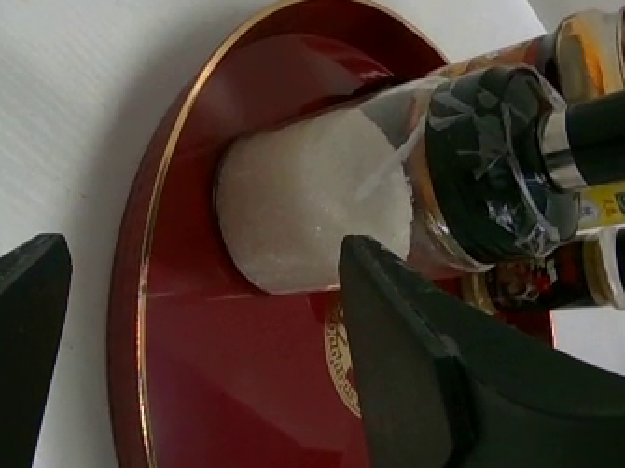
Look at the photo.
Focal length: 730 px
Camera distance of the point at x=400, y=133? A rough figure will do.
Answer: 23 centimeters
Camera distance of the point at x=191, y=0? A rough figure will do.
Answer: 27 centimeters
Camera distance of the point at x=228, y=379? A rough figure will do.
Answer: 26 centimeters
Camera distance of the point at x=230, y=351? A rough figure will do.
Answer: 26 centimeters
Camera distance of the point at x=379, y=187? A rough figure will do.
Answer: 23 centimeters
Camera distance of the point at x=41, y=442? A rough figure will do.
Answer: 20 centimeters
